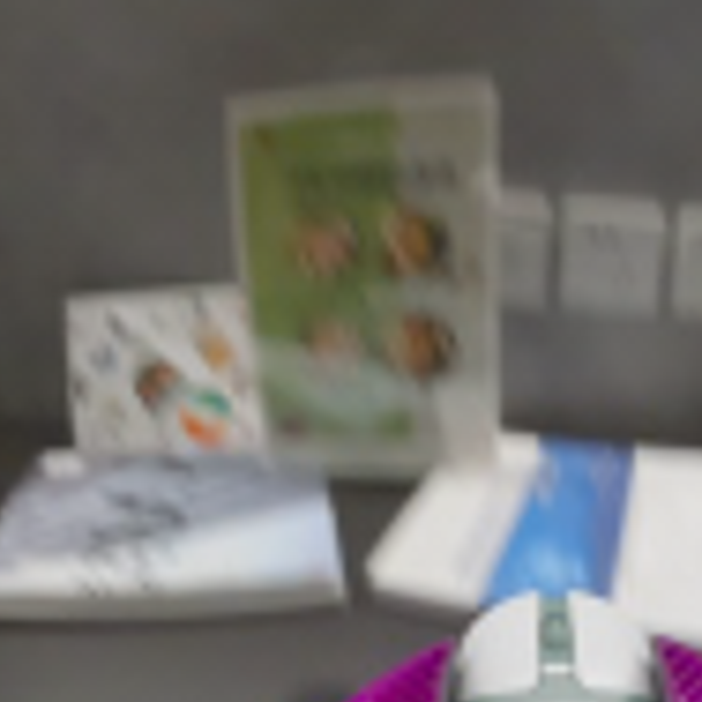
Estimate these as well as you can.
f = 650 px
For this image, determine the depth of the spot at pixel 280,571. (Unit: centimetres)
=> Roughly 43.0 centimetres
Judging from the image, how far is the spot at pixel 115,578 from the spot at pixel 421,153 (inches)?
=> Roughly 15.1 inches
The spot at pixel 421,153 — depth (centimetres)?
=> Roughly 48.0 centimetres
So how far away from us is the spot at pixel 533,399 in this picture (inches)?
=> Roughly 23.5 inches
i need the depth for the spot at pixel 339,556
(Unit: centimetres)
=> Roughly 47.2 centimetres
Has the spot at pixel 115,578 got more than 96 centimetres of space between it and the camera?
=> No
